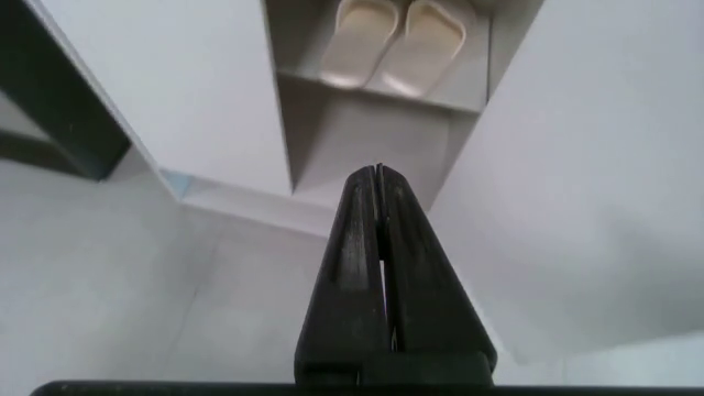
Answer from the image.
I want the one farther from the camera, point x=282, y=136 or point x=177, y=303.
Of the two, point x=282, y=136 and point x=177, y=303, the farther is point x=177, y=303.

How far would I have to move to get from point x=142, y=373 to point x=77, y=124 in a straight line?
The distance separating point x=142, y=373 and point x=77, y=124 is roughly 52.4 cm.

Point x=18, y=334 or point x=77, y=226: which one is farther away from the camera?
Between point x=77, y=226 and point x=18, y=334, the one that lies farther from the camera is point x=77, y=226.

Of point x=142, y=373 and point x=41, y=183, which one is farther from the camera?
Between point x=41, y=183 and point x=142, y=373, the more distant from the lens is point x=41, y=183.

